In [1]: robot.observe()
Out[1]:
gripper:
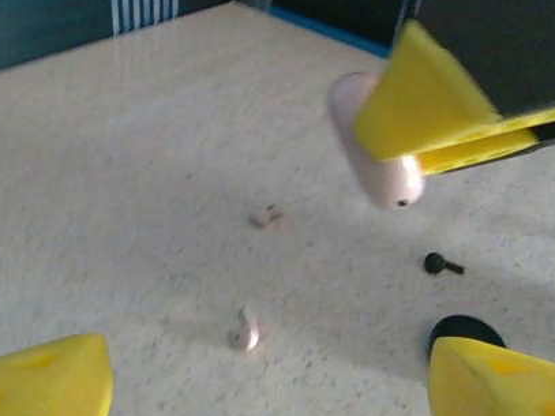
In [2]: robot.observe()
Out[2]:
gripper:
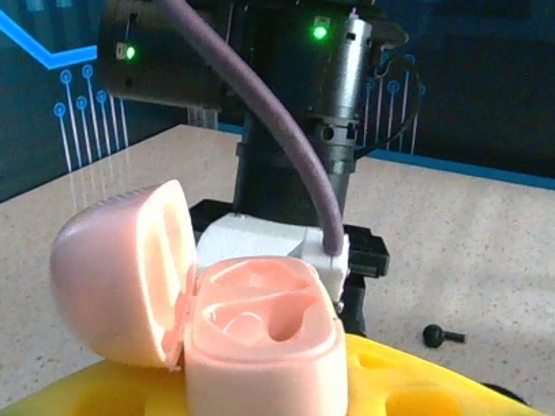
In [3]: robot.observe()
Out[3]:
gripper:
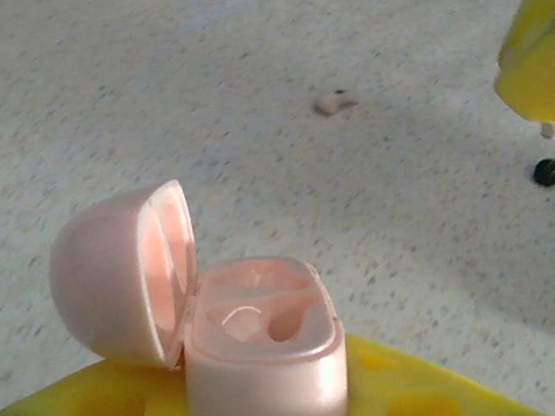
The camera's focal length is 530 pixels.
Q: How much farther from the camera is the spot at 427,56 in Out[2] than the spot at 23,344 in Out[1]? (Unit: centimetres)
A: 39.0
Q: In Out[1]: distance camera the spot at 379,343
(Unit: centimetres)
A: 36.3
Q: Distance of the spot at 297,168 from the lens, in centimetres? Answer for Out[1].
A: 50.6
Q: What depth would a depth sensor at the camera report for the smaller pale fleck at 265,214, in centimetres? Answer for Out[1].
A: 43.8
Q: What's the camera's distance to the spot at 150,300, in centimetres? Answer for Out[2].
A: 6.4
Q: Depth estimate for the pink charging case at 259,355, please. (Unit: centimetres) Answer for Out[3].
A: 6.0
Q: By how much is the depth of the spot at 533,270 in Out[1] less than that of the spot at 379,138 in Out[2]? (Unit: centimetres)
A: 35.8
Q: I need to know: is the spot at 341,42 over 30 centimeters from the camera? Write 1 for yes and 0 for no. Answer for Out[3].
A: 1
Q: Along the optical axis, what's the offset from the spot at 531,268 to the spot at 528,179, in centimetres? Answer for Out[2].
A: 20.6
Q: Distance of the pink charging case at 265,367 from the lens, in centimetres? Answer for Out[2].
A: 5.8
